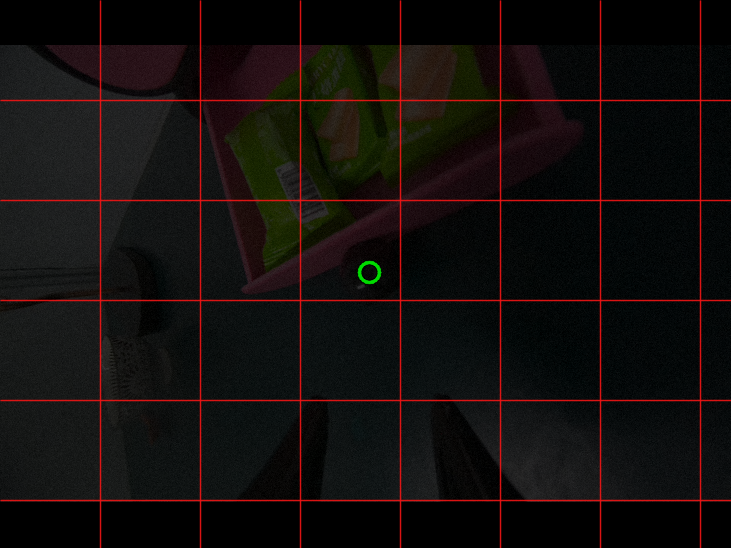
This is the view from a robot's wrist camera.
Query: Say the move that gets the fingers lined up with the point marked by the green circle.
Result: 0 cm to the left and 3 cm up in the tool frame.
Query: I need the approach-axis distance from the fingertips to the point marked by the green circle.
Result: 4 cm forward.
